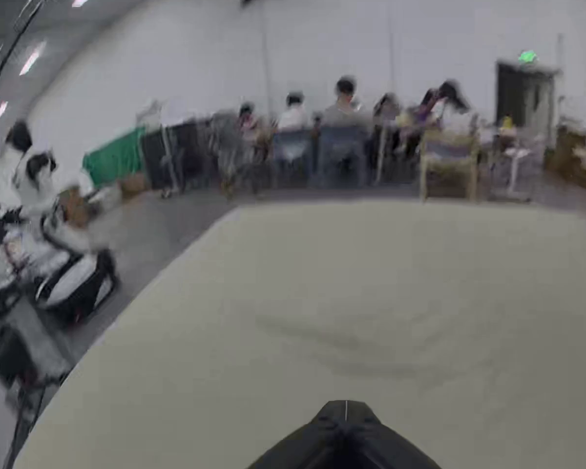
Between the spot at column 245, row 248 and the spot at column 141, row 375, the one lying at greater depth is the spot at column 245, row 248.
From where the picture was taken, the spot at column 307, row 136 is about 3145 millimeters away.
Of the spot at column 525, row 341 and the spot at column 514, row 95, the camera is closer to the spot at column 525, row 341.
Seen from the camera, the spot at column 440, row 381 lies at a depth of 382 millimeters.
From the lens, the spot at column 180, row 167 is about 4882 millimeters away.
